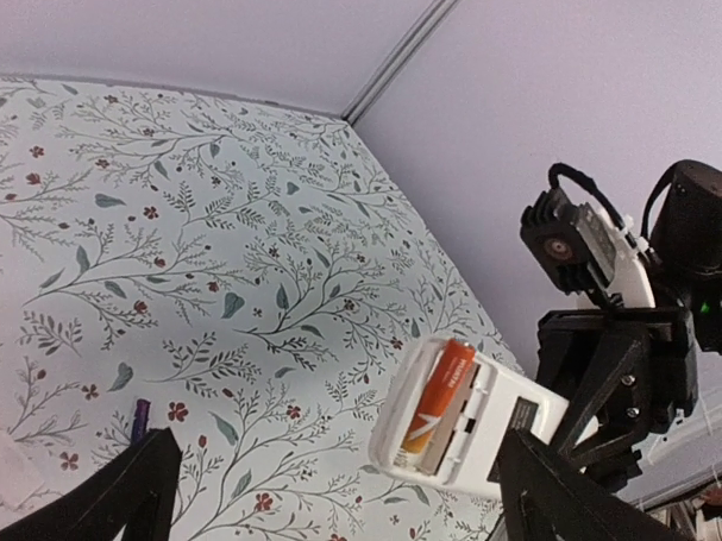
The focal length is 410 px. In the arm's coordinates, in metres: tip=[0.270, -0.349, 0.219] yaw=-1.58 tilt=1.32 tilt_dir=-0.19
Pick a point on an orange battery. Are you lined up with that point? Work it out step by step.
Orange battery: at (456, 359)
Going straight down, the gripper lands at: (153, 520)
Offset right in the picture ≈ 0.041 m
Offset up in the picture ≈ 0.037 m
Picture right, in the arm's axes = (cos(yaw), sin(yaw)) = (cos(-1.58), sin(-1.58)) = (-0.009, -1.000)
Picture up, in the arm's axes = (-sin(yaw), cos(yaw)) = (1.000, -0.009)
Move = offset right * picture right + offset up * picture up = 0.041 * (-0.009, -1.000) + 0.037 * (1.000, -0.009) = (0.037, -0.041) m
Goal = tip + move = (0.270, -0.349) + (0.037, -0.041) = (0.307, -0.390) m
Length of the move = sqrt(0.037^2 + (-0.041)^2) = 0.055 m
Lined up (within 0.02 m)? 0.055 >= 0.02, so no
